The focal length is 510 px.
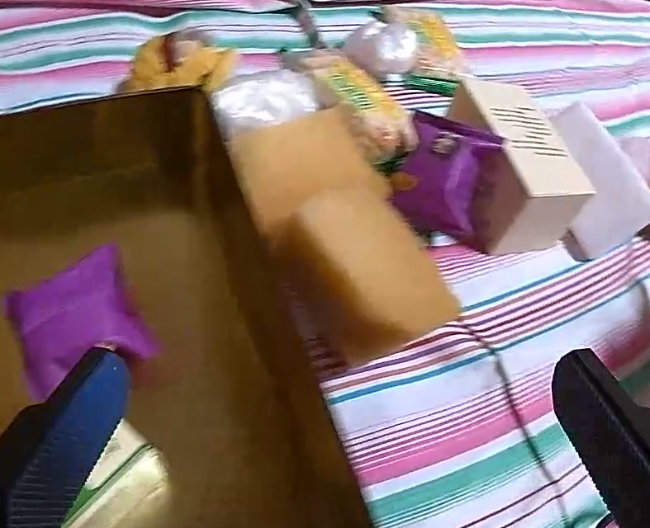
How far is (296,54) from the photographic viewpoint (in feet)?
0.972

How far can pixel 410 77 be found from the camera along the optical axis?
1.140 ft

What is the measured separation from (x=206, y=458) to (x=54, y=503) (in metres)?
0.123

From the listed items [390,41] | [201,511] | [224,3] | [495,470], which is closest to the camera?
[201,511]

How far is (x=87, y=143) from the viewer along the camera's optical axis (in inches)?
9.29

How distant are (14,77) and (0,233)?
0.135m

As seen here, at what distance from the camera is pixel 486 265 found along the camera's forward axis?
270 mm

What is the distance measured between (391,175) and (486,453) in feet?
0.491

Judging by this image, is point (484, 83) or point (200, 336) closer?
point (200, 336)

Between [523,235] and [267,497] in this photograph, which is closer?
[267,497]

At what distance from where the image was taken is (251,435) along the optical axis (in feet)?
0.665

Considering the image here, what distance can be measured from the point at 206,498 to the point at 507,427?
13.5cm

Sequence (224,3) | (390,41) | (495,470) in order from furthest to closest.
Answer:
(224,3) → (390,41) → (495,470)

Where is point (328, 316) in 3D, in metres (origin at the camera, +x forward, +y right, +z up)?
(0.199, 0.001, -0.021)

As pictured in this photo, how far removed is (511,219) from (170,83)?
0.200m

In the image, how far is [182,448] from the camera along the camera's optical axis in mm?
194

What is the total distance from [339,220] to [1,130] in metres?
0.174

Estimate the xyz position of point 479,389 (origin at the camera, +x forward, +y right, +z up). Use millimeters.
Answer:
(224, 71, -60)

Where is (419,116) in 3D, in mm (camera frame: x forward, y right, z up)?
(274, 54, 82)

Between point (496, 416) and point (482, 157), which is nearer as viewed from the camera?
point (496, 416)

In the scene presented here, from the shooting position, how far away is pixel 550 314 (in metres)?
0.258

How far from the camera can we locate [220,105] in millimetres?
239

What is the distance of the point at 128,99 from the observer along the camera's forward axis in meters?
0.223
